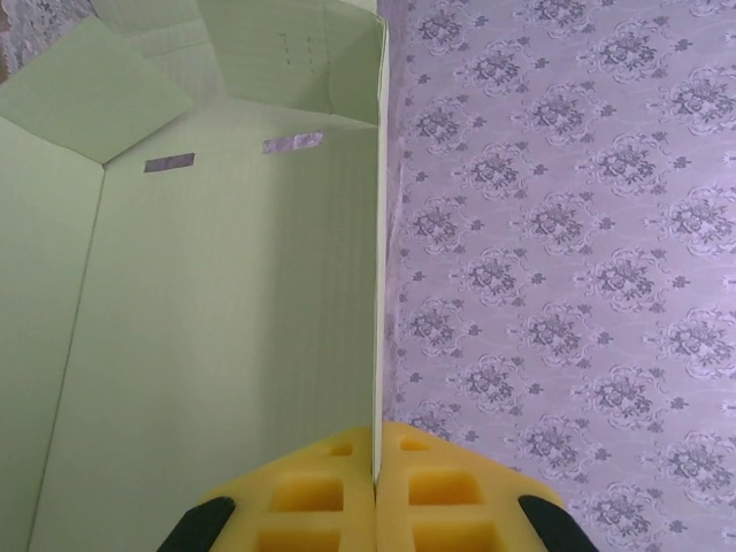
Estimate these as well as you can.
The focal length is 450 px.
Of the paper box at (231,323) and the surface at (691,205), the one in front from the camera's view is the paper box at (231,323).
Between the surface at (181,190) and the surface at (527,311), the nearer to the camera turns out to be the surface at (181,190).
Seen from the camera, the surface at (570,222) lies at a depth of 46.8 cm.
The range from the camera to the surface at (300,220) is 14.7 cm.
